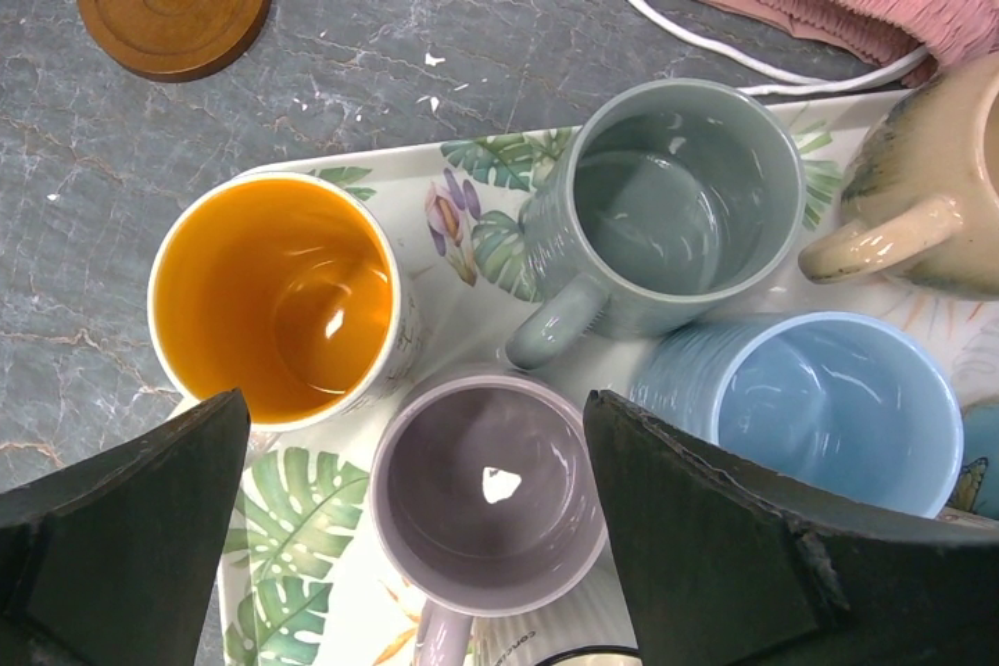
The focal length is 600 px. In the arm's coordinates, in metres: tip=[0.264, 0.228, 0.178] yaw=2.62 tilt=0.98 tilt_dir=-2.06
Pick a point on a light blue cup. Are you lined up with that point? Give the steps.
Light blue cup: at (813, 391)
Spot straight below the gripper: (425, 398)
Gap right in the image ≈ 0.187 m
Gap up in the image ≈ 0.002 m
Image right, in the arm's axes = (cos(yaw), sin(yaw)) = (cos(2.62), sin(2.62)) = (-0.867, 0.498)
Image up, in the arm's axes = (-sin(yaw), cos(yaw)) = (-0.498, -0.867)
Move = gap right × image right + gap up × image up = 0.187 × (-0.867, 0.498) + 0.002 × (-0.498, -0.867) = (-0.163, 0.091) m
Goal = tip + move = (0.264, 0.228) + (-0.163, 0.091) = (0.101, 0.319) m
Length of the move = √((-0.163)² + 0.091²) = 0.187 m
Lined up (within 0.02 m)? 0.187 ≥ 0.02, so no
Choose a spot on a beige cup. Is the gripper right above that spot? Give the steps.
Beige cup: at (923, 232)
Spot straight below the gripper: (425, 398)
Gap right in the image ≈ 0.192 m
Gap up in the image ≈ 0.064 m
Image right, in the arm's axes = (cos(yaw), sin(yaw)) = (cos(2.62), sin(2.62)) = (-0.867, 0.498)
Image up, in the arm's axes = (-sin(yaw), cos(yaw)) = (-0.498, -0.867)
Move = gap right × image right + gap up × image up = 0.192 × (-0.867, 0.498) + 0.064 × (-0.498, -0.867) = (-0.198, 0.040) m
Goal = tip + move = (0.264, 0.228) + (-0.198, 0.040) = (0.066, 0.268) m
Length of the move = √((-0.198)² + 0.040²) = 0.202 m
Lined up (within 0.02 m)? 0.202 ≥ 0.02, so no
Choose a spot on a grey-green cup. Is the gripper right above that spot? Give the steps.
Grey-green cup: at (662, 215)
Spot straight below the gripper: (425, 398)
Gap right in the image ≈ 0.120 m
Gap up in the image ≈ 0.093 m
Image right, in the arm's axes = (cos(yaw), sin(yaw)) = (cos(2.62), sin(2.62)) = (-0.867, 0.498)
Image up, in the arm's axes = (-sin(yaw), cos(yaw)) = (-0.498, -0.867)
Move = gap right × image right + gap up × image up = 0.120 × (-0.867, 0.498) + 0.093 × (-0.498, -0.867) = (-0.150, -0.021) m
Goal = tip + move = (0.264, 0.228) + (-0.150, -0.021) = (0.114, 0.207) m
Length of the move = √((-0.150)² + (-0.021)²) = 0.151 m
Lined up (within 0.02 m)? 0.151 ≥ 0.02, so no
